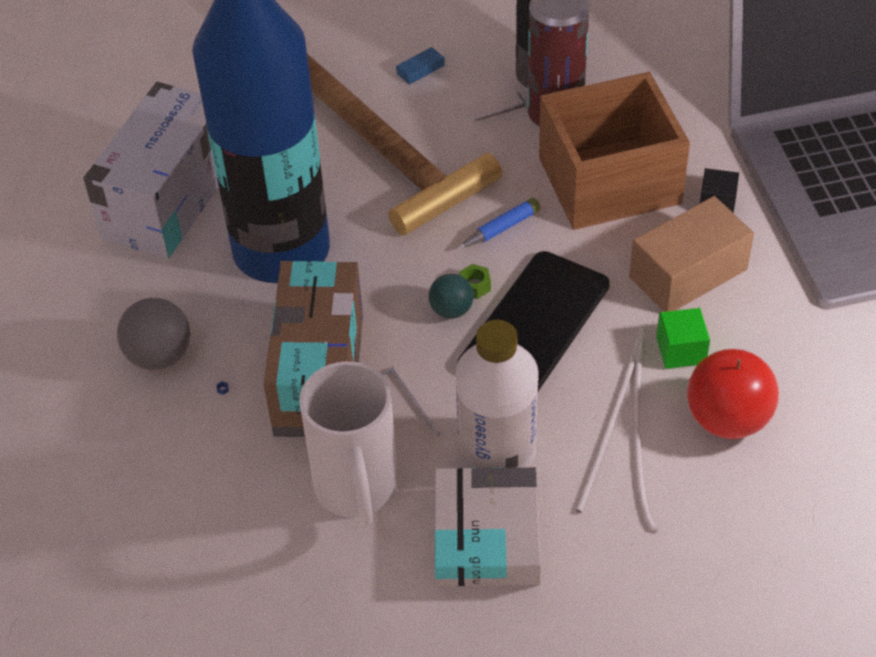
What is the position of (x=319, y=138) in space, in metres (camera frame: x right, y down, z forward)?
(-0.111, -0.179, 1.495)

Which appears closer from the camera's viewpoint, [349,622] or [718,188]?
[349,622]

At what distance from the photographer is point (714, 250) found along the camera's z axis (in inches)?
52.21

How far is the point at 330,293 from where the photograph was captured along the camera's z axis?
50.42 inches

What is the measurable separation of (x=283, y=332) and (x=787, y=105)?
21.19 inches

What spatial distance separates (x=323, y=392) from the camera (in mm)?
1199

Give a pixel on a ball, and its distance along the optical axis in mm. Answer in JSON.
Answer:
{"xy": [153, 333], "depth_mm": 1283}

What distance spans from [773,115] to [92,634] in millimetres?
770

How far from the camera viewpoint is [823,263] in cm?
136.3

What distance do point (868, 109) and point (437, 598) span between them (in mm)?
644

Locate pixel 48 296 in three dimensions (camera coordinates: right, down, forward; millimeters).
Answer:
(-339, -28, 1382)

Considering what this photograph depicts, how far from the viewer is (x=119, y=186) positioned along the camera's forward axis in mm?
1351

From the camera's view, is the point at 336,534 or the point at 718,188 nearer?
the point at 336,534

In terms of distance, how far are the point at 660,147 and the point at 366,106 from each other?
291mm

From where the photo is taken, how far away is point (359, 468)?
3.752ft

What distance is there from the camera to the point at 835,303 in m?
1.340

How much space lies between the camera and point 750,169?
1443 mm

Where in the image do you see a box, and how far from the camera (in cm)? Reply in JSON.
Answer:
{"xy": [691, 255], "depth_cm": 132.4}

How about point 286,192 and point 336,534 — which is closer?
point 336,534
